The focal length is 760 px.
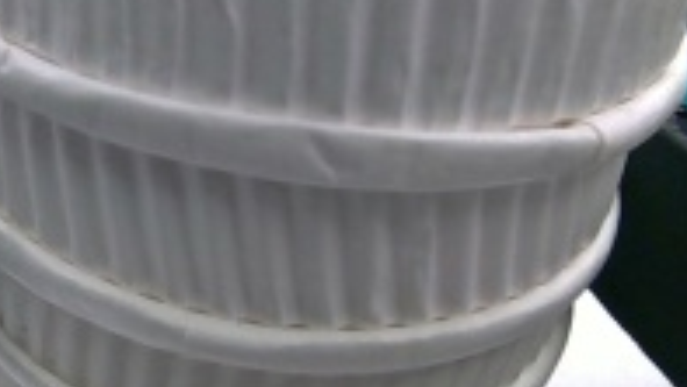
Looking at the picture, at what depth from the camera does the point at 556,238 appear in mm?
61

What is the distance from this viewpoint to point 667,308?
0.307 ft

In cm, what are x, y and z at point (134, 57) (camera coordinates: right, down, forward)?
(-1.3, -0.8, 4.5)

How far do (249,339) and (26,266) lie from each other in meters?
0.018

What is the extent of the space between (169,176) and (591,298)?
0.510 meters

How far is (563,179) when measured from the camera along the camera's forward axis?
0.187ft

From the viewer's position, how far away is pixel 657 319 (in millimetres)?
95

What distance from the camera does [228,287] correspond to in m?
0.053

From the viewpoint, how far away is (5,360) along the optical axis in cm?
6.3

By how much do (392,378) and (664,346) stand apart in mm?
46

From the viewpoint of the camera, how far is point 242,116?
0.150 ft

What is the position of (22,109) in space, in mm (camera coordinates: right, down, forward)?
(-22, -6, 49)

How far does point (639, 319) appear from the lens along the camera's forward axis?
0.098 m

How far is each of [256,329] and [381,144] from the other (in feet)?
0.055

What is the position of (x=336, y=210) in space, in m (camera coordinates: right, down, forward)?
(-0.001, 0.001, 0.051)

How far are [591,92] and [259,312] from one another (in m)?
0.027

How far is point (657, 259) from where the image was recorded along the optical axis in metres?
0.094
